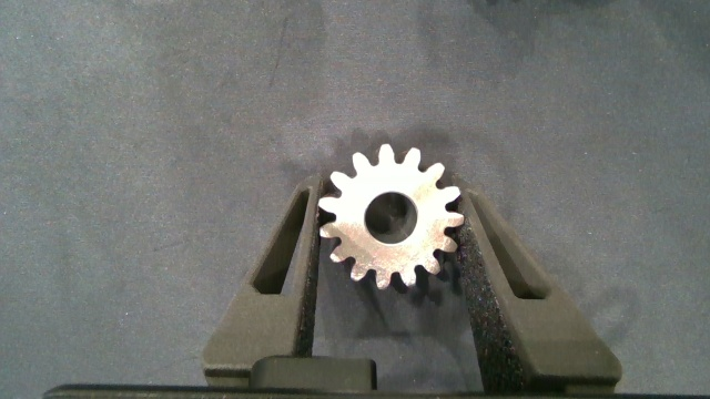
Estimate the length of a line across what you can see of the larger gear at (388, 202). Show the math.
Actual size ≈ 3.6 cm
Edge pixels: (382, 146), (397, 271)
Apparent size = √((397 - 382)² + (271 - 146)²) = 126 px
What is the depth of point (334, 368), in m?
0.06
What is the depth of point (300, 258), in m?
0.09
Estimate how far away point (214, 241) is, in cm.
13.0
